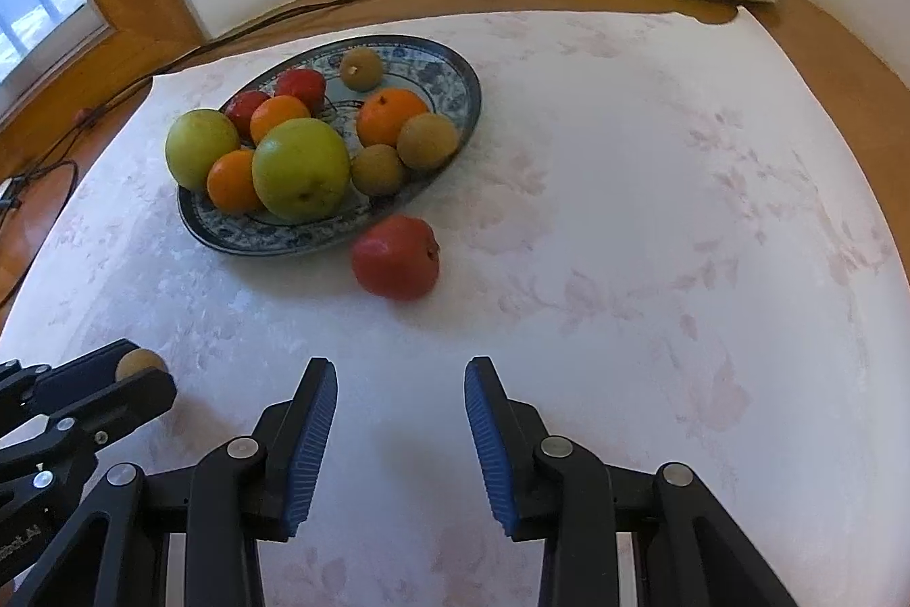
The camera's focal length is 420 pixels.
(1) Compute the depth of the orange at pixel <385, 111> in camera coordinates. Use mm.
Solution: 179 millimeters
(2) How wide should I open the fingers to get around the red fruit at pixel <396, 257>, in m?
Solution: 0.031 meters
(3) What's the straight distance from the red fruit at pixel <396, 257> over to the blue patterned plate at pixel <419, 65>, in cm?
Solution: 14.8 centimeters
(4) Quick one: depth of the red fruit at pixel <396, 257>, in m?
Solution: 0.144 meters
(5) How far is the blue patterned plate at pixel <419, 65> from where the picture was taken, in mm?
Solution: 233 millimeters
